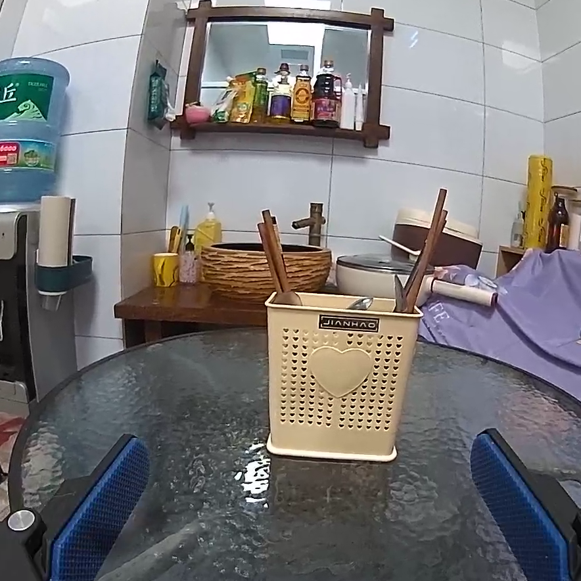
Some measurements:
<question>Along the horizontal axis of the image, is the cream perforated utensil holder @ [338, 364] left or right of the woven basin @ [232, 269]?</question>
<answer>right</answer>
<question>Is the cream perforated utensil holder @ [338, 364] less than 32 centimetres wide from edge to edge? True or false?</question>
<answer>True.</answer>
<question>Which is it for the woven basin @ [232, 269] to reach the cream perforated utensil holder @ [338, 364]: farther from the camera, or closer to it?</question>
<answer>closer</answer>
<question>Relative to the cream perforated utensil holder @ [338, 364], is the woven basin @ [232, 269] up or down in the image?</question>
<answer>up</answer>
